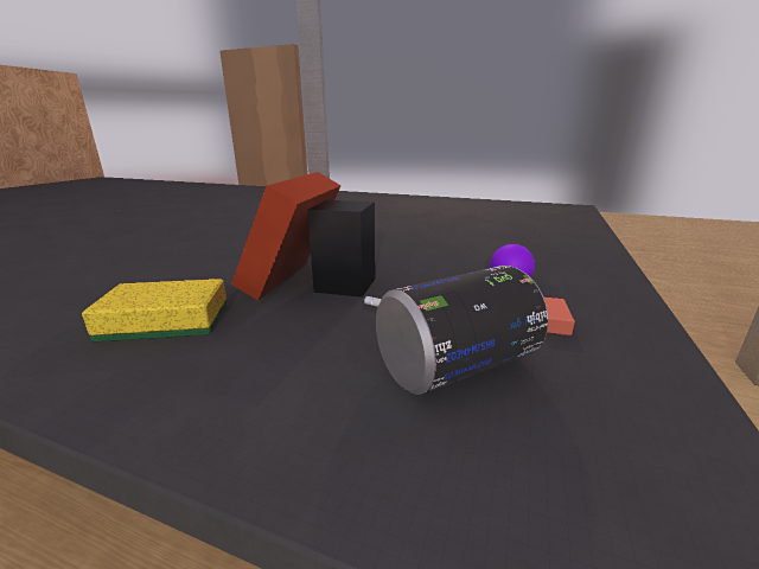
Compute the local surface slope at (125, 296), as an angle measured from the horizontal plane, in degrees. 0 deg
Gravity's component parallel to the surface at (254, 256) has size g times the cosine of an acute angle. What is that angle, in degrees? 0 deg
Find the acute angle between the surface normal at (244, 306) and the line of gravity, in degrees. 0 deg
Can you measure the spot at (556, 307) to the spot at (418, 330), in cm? 19 cm
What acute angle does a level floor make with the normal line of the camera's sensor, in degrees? 23 deg
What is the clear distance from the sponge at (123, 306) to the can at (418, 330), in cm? 16 cm
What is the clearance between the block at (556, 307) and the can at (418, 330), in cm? 5 cm
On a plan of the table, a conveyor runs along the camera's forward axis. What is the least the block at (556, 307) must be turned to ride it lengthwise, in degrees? 14 deg
